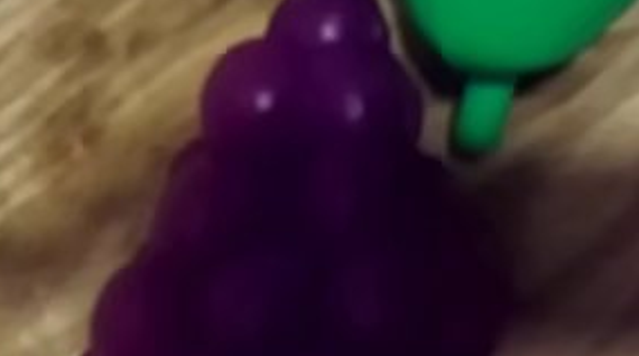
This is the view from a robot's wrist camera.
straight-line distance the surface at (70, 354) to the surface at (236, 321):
7 centimeters.
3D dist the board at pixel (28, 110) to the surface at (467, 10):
9 centimeters.
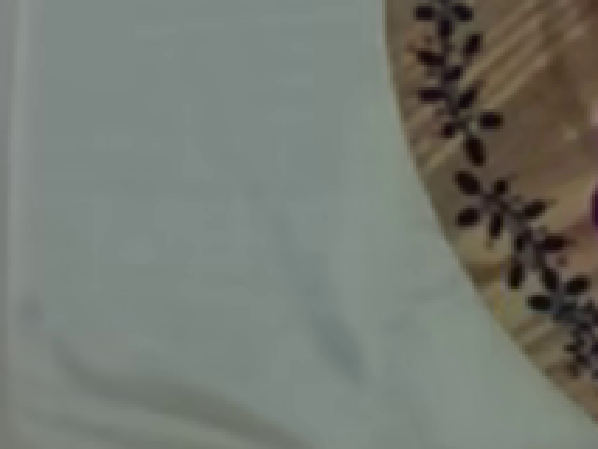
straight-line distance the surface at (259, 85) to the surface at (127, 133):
7 centimeters.
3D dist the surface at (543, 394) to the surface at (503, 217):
6 centimeters.
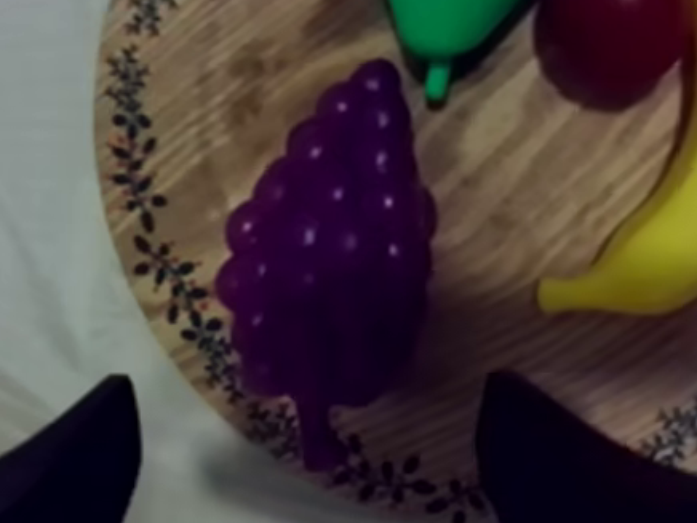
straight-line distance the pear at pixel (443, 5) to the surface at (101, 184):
17 centimeters.
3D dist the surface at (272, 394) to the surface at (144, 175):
11 centimeters.
